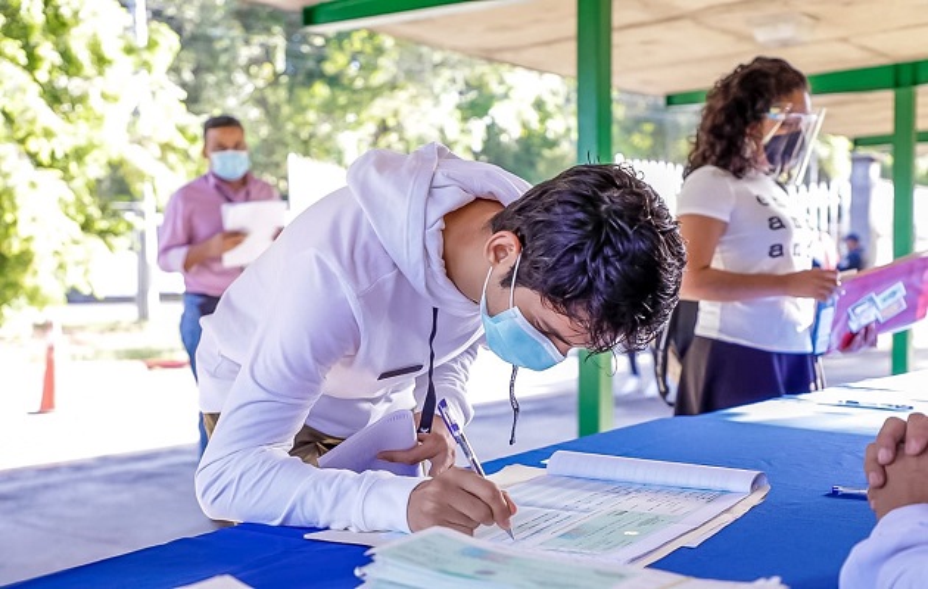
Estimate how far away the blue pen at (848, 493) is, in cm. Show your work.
Edges: (830, 490), (867, 495)
Physical span across the view ≈ 5.7 cm
Span in pixels = sqrt((867 - 830)^2 + (495 - 490)^2) = 37 px
Focal length ≈ 1080 px
Distance = focal length * physical span / span in pixels = 1080 * 5.7 / 37 = 166.4 cm
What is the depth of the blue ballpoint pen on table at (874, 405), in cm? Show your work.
Edges: (837, 403), (913, 408)
Physical span across the view ≈ 18.1 cm
Span in pixels = sqrt((913 - 837)^2 + (408 - 403)^2) = 76 px
Distance = focal length * physical span / span in pixels = 1080 * 18.1 / 76 = 257.2 cm
